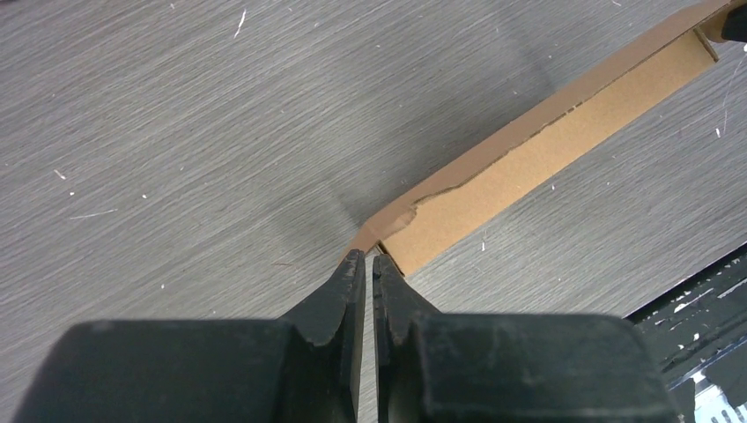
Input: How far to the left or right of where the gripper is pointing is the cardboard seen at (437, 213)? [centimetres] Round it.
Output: From here, 3 cm right.
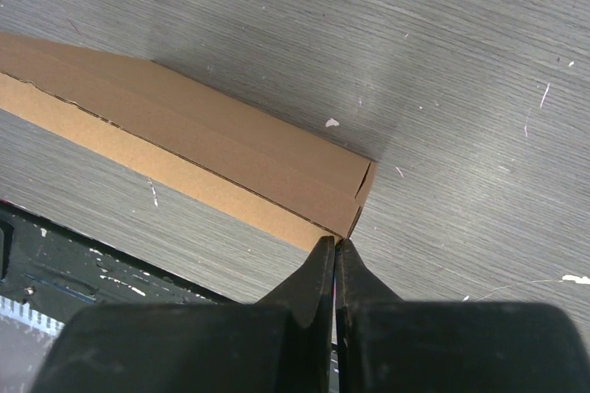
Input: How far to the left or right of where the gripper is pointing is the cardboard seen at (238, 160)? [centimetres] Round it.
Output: From here, 4 cm left.
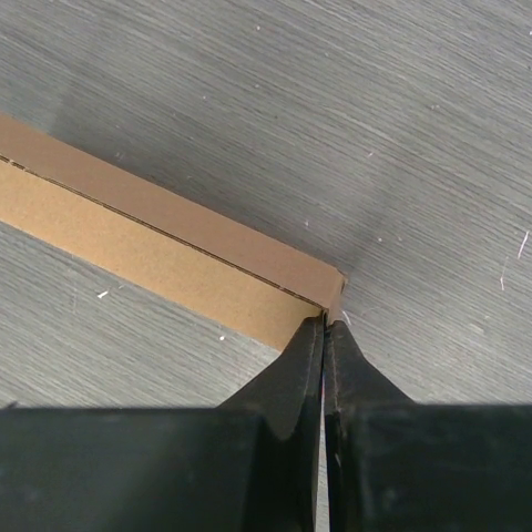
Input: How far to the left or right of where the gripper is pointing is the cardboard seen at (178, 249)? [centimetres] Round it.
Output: From here, 4 cm left.
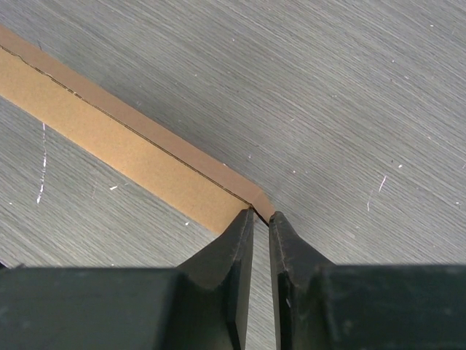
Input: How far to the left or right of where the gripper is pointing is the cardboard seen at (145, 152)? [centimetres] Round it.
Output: From here, 6 cm left.
